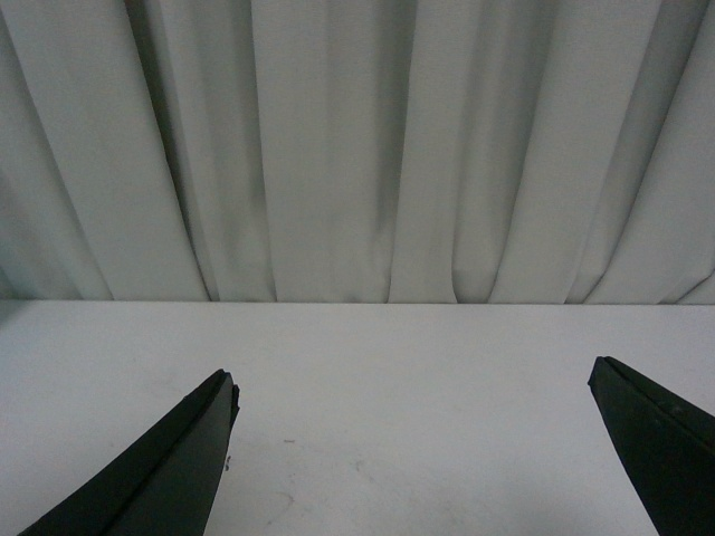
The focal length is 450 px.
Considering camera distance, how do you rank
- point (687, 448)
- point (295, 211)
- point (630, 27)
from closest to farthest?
point (687, 448)
point (630, 27)
point (295, 211)

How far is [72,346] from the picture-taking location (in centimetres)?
50.2

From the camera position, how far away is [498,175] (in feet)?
1.525

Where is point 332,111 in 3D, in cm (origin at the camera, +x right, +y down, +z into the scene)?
(-2.4, -15.2, 41.5)

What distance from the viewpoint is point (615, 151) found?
17.26 inches

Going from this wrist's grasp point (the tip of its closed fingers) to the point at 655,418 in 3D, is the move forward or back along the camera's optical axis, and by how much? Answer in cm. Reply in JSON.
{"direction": "back", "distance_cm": 2.0}

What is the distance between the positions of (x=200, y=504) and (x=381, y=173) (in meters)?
0.405

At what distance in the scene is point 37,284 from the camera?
571 millimetres

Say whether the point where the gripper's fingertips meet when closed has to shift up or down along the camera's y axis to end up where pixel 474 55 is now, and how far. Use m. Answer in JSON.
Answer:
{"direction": "up", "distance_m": 0.212}

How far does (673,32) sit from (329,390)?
448 mm

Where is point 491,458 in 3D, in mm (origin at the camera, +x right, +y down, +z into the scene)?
(113, 157, 376)

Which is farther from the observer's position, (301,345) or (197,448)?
(301,345)

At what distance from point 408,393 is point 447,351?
80 mm

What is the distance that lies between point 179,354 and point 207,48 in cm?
31.2

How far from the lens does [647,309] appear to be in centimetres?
55.7

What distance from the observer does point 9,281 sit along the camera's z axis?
0.570m

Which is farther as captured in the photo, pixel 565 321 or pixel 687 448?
pixel 565 321

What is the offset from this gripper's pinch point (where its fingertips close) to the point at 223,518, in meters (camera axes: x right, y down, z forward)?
(-0.109, 0.162, 0.231)

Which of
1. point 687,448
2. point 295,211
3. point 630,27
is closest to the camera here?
point 687,448

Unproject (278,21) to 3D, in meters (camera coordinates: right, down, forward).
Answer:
(-0.066, -0.210, 0.368)

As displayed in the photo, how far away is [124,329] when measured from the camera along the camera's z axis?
52.6 cm

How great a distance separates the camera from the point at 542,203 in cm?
45.9

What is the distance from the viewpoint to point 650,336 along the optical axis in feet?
1.684

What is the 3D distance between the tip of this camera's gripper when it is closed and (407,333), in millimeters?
425

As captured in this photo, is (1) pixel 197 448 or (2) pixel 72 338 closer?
(1) pixel 197 448

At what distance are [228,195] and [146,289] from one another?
0.187 metres

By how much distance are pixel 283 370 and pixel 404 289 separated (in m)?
0.178
